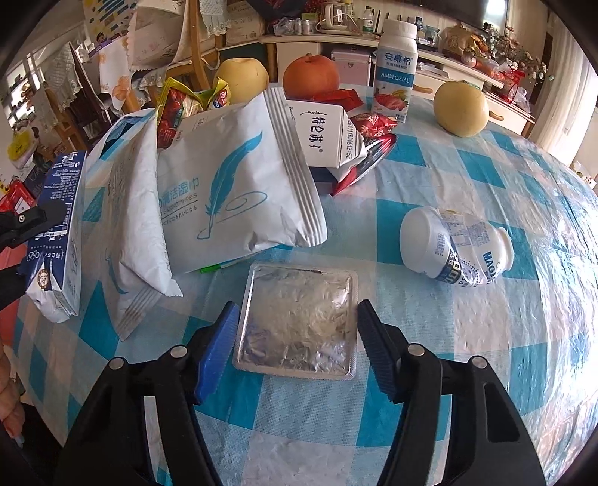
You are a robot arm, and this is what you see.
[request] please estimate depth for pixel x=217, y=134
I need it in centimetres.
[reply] ~10.9 cm
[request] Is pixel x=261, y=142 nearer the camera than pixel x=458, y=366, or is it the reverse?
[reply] pixel x=458, y=366
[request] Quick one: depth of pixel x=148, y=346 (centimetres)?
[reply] ~11.6 cm
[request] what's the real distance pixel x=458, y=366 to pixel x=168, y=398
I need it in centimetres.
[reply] ~10.0 cm
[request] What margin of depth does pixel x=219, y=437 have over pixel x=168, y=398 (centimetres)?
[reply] ~4.1 cm
